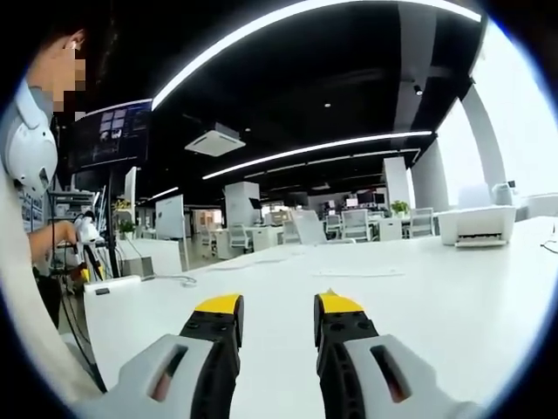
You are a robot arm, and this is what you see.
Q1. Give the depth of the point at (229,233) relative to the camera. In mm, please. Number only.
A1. 4150

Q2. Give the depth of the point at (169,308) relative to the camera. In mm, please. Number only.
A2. 309

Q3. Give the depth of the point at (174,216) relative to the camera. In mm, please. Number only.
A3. 2326

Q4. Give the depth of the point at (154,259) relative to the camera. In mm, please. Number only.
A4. 1634

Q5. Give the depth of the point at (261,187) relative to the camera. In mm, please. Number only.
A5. 5604

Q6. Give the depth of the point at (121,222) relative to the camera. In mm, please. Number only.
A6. 2375

